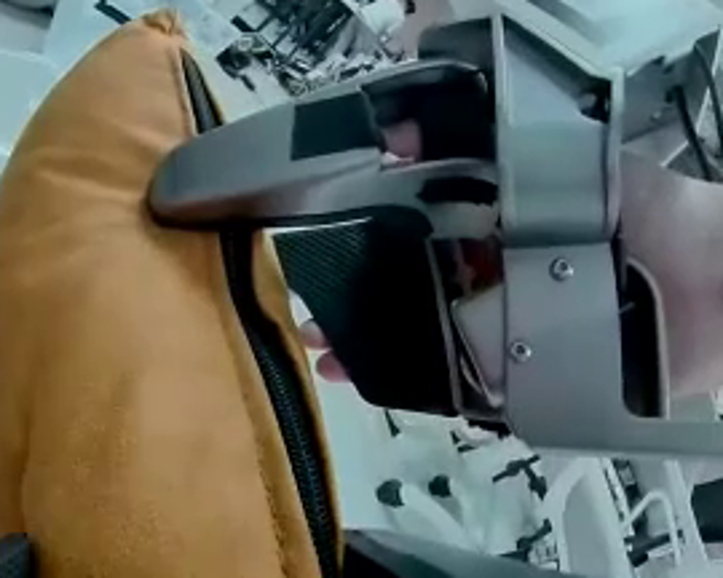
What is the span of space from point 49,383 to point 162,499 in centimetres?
3.8

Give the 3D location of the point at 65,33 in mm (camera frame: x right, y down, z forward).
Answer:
(-664, -690, 757)

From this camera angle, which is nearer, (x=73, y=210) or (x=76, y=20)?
(x=73, y=210)

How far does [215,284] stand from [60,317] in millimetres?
39

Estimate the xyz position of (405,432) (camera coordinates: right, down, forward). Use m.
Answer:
(0.143, 0.407, 1.191)

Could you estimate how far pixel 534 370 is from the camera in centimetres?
10.4

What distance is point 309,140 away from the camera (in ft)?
0.359

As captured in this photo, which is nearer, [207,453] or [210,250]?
[207,453]

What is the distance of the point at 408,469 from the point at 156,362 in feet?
3.702

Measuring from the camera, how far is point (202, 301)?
93 millimetres

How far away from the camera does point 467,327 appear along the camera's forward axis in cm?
11.6

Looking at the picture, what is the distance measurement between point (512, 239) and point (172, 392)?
88 millimetres

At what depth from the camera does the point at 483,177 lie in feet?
0.370

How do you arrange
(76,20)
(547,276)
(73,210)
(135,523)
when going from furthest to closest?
1. (76,20)
2. (547,276)
3. (73,210)
4. (135,523)

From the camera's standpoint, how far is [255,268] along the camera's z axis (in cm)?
10.3

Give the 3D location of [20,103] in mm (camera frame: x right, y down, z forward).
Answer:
(-364, -237, 336)

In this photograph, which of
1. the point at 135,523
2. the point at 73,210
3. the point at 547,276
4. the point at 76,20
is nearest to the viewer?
the point at 135,523

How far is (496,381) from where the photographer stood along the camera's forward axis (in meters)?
0.111

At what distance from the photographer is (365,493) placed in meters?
0.876

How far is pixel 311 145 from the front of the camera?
10.9 centimetres

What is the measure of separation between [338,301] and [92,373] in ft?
0.355

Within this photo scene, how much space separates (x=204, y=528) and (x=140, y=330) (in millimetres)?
46

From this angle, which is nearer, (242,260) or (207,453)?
(207,453)
